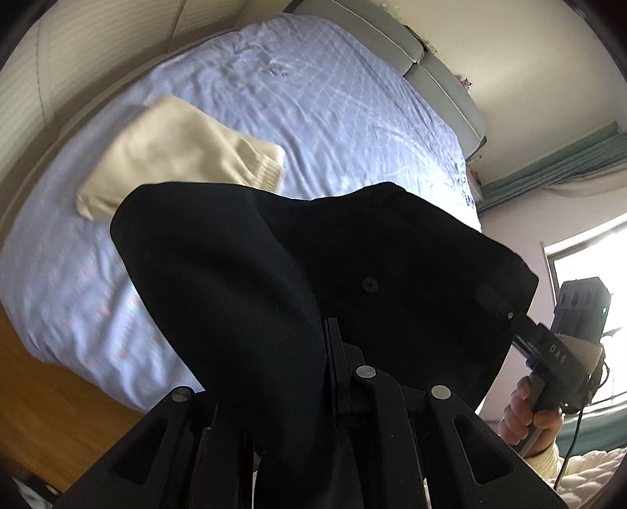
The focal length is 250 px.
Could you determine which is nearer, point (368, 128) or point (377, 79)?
point (368, 128)

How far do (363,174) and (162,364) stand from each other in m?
0.645

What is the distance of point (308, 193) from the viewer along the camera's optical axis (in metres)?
0.507

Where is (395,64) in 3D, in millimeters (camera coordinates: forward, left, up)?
(1275, -591, 1368)

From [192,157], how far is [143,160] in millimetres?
84

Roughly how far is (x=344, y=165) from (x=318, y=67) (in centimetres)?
52.3

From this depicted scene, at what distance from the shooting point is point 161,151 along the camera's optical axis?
1.026 feet

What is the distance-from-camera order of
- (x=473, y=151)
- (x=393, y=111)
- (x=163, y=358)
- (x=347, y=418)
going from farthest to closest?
(x=473, y=151), (x=393, y=111), (x=163, y=358), (x=347, y=418)

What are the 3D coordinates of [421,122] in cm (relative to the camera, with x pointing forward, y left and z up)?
(122.6, -65.8, 80.7)

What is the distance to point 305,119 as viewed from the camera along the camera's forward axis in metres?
0.585

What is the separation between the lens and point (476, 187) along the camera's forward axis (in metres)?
2.119

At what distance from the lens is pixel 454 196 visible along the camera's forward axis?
1174 millimetres

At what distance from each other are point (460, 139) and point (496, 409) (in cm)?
221.3

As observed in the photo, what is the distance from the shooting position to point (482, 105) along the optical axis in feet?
4.946

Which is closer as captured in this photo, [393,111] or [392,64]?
[393,111]

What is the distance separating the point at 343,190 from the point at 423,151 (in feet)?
2.612

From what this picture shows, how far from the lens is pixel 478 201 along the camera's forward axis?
2.128 m

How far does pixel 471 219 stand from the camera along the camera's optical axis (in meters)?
1.250

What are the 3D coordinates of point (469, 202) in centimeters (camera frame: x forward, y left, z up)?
(133.5, -102.0, 34.8)

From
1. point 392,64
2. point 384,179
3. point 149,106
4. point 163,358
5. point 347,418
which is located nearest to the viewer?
point 347,418

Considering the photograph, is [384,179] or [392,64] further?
[392,64]

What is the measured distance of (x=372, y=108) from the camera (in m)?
0.875

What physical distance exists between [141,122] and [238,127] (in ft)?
0.675
